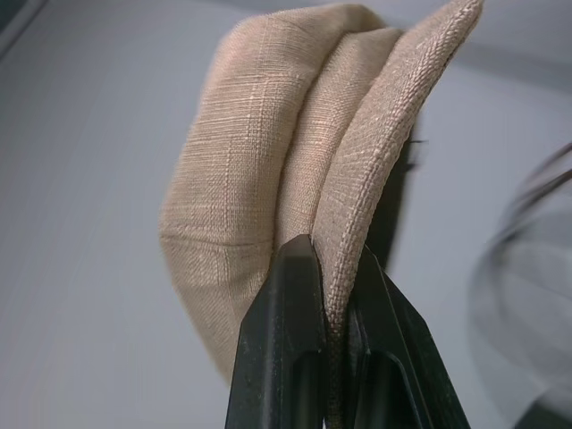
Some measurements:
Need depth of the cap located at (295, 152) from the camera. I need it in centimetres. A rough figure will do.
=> Roughly 11 centimetres from the viewpoint.
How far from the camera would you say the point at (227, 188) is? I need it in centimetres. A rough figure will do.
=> Somewhere near 10 centimetres.
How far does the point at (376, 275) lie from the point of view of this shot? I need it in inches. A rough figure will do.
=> 3 inches or so.
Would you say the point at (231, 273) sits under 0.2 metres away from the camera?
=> yes
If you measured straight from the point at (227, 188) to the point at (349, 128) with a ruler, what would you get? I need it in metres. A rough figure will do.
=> ~0.04 metres
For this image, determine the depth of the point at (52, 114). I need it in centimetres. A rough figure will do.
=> That's 87 centimetres.
